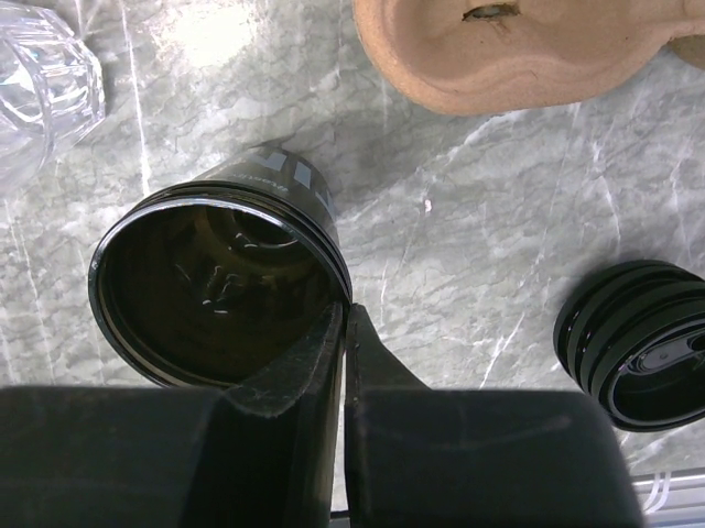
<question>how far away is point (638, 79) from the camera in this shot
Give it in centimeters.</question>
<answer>21 cm.</answer>
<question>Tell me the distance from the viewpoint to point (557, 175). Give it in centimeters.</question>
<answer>23 cm.</answer>
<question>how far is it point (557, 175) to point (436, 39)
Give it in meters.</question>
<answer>0.11 m.</answer>
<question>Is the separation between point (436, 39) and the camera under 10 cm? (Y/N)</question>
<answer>N.</answer>
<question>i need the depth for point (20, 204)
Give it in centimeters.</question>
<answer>24 cm.</answer>
